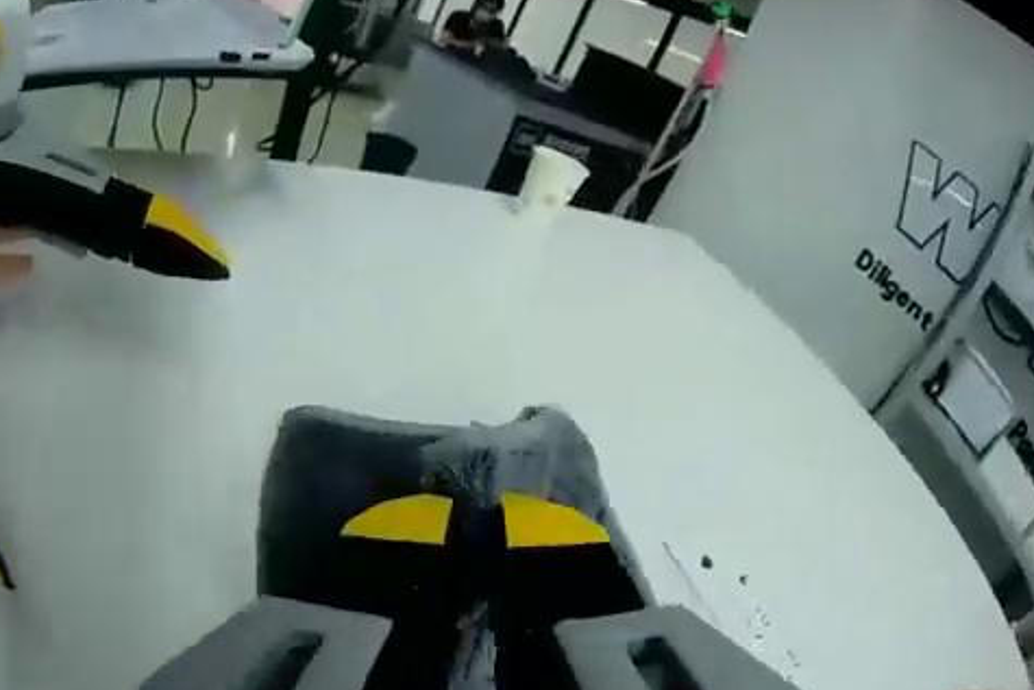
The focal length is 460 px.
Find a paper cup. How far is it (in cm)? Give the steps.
Position in the image: (554, 177)
Opposite edges: (543, 214), (563, 154)
Apparent size = √((563 − 543)² + (214 − 154)²) = 63 px
Real size ≈ 7.8 cm
Distance from the camera = focal length × real size / apparent size = 460 × 7.8 / 63 = 57.0 cm
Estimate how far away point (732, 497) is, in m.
0.28
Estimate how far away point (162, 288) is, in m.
0.25
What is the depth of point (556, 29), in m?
4.13
